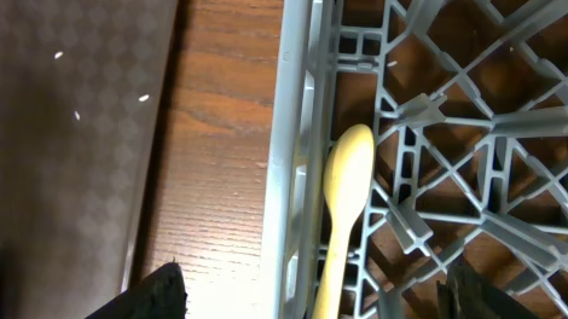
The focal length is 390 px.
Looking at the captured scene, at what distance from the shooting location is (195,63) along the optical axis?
0.843ft

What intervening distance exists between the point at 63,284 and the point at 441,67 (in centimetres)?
28.6

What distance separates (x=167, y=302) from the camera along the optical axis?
0.091 m

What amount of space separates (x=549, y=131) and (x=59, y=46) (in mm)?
290

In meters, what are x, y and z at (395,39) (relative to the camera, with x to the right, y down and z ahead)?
(0.063, -0.068, 0.216)

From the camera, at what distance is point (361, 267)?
0.223 m

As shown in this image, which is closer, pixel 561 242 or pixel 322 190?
pixel 561 242

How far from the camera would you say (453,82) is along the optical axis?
0.679ft

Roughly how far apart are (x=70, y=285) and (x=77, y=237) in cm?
3.4

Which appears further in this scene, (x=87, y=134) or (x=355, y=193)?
(x=87, y=134)

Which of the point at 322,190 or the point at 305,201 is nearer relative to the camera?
the point at 305,201

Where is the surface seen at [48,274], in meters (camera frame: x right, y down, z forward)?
(-0.161, 0.079, 0.279)

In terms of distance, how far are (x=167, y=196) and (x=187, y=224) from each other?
0.075 ft

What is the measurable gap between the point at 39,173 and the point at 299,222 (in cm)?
20.3

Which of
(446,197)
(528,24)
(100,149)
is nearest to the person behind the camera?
(528,24)

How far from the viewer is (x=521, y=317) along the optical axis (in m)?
0.069

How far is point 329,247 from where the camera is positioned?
222 millimetres

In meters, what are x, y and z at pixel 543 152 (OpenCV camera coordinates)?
(0.149, -0.004, 0.215)

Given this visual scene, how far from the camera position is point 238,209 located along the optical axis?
256 mm

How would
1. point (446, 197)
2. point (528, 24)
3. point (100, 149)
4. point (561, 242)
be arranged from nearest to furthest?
point (561, 242) < point (528, 24) < point (446, 197) < point (100, 149)

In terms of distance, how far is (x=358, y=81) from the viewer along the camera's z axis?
0.233 metres

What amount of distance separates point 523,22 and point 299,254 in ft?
0.511

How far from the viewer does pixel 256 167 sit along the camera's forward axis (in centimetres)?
25.2
